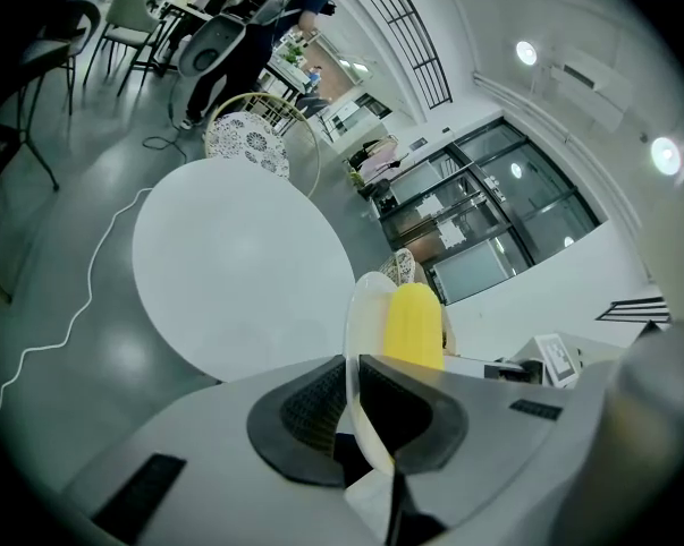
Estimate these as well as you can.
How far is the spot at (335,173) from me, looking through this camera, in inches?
It's 133.1in away.

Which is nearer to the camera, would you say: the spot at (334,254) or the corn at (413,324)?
The nearer one is the corn at (413,324).

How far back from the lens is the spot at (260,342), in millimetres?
Somewhere near 228mm.

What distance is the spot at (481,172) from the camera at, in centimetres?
Looks like 291.9cm.

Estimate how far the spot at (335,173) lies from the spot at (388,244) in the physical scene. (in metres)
Around 2.025m.

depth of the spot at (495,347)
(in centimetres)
About 213.4cm from the camera.

